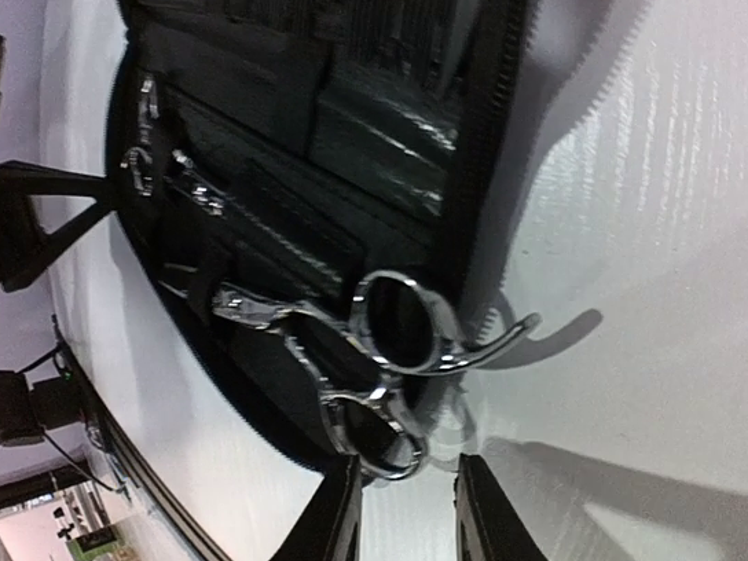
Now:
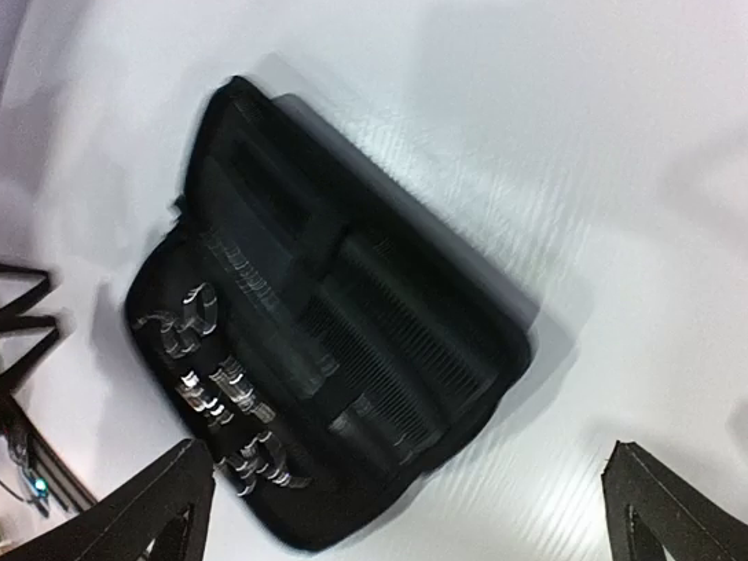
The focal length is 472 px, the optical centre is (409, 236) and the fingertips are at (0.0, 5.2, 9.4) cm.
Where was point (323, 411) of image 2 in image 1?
[293, 124]
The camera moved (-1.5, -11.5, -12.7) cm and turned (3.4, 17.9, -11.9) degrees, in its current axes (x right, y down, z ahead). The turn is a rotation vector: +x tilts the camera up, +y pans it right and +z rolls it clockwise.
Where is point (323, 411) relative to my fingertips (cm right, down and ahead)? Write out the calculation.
Match in image 1: (293, 124)
Lens distortion: small
Without the rotation = (293, 124) rotated by (-3.4, -17.9, 11.9) degrees = (149, 100)
Disparity in y = 100 - 411 = -311 px
Pixels from centre = 100 - 236 = -136 px
Depth = (focal length * move down - pixels from centre * move ahead) / disparity = (472 * (-11.5) - (-136) * (-12.7)) / (-311) = (-5428 - 1727.2) / (-311) = -7155.2 / (-311) = 23.0 cm
Right of the camera: about -4.4 cm
Down from the camera: about 9.1 cm
Offset = (right, down, depth) - fingertips = (-4.4, 9.1, 23.0) - (0.0, 5.2, 9.4) = (-4.4, 3.9, 13.6) cm
Between the fingers? no
